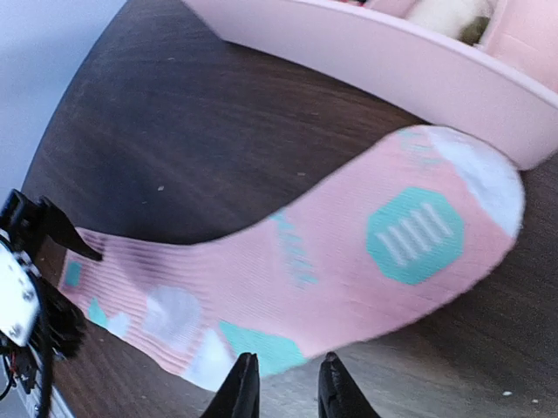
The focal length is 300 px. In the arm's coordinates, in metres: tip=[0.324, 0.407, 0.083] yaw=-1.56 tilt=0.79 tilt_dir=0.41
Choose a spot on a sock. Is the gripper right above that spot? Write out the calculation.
Sock: at (411, 222)
Going straight down, the gripper lands at: (333, 337)
Offset right in the picture ≈ 0.048 m
Offset up in the picture ≈ 0.060 m
Picture right, in the arm's axes = (cos(yaw), sin(yaw)) = (cos(-1.56), sin(-1.56)) = (0.011, -1.000)
Picture up, in the arm's axes = (-sin(yaw), cos(yaw)) = (1.000, 0.011)
Move = offset right · picture right + offset up · picture up = 0.048 · (0.011, -1.000) + 0.060 · (1.000, 0.011) = (0.061, -0.047) m
Goal = tip + move = (0.324, 0.407) + (0.061, -0.047) = (0.385, 0.360) m
Length of the move = √(0.061² + (-0.047)²) = 0.077 m
Lined up (within 0.02 m)? 0.077 ≥ 0.02, so no
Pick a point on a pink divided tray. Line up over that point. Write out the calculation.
Pink divided tray: at (446, 82)
Going straight down, the gripper lands at: (333, 337)
Offset right in the picture ≈ 0.074 m
Offset up in the picture ≈ 0.112 m
Picture right, in the arm's axes = (cos(yaw), sin(yaw)) = (cos(-1.56), sin(-1.56)) = (0.011, -1.000)
Picture up, in the arm's axes = (-sin(yaw), cos(yaw)) = (1.000, 0.011)
Move = offset right · picture right + offset up · picture up = 0.074 · (0.011, -1.000) + 0.112 · (1.000, 0.011) = (0.113, -0.073) m
Goal = tip + move = (0.324, 0.407) + (0.113, -0.073) = (0.437, 0.334) m
Length of the move = √(0.113² + (-0.073)²) = 0.135 m
Lined up to begin with (within 0.02 m)? 0.135 ≥ 0.02, so no
